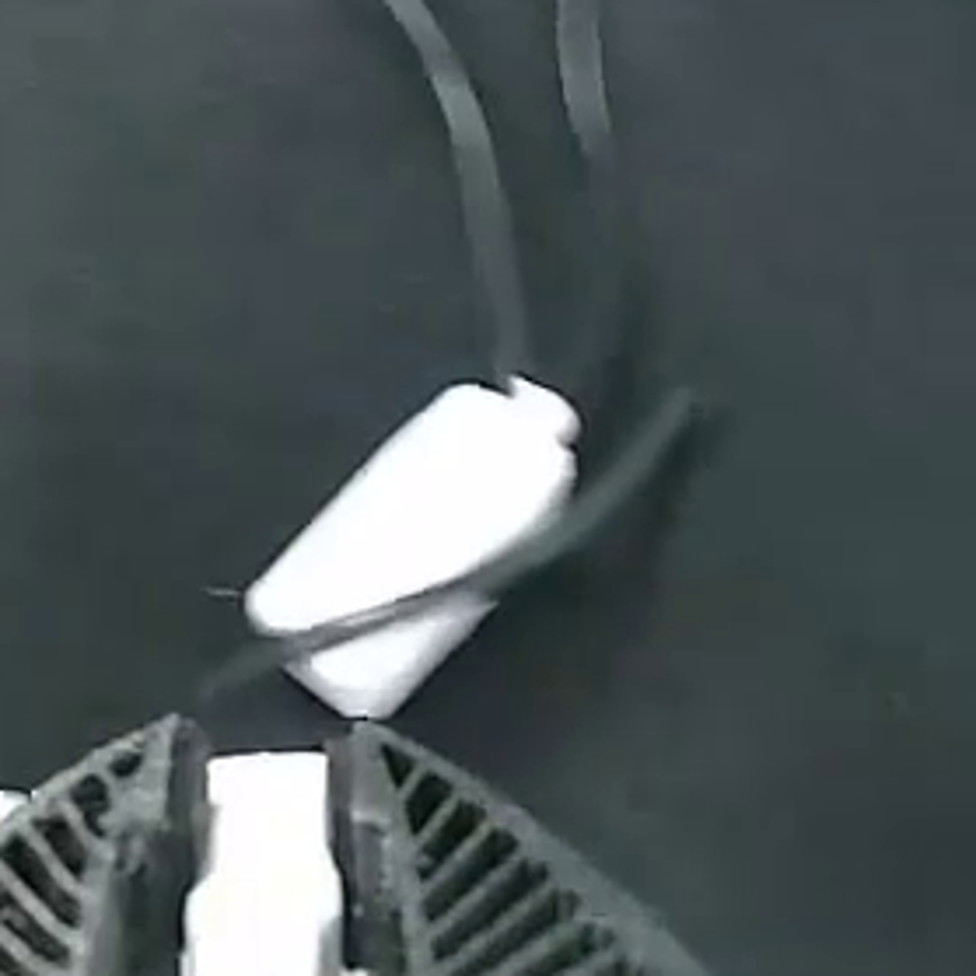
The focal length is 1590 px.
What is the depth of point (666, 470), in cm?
26.2
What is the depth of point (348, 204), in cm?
27.6
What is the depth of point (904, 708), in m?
0.251
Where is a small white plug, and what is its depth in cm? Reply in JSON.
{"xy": [271, 893], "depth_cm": 12.0}
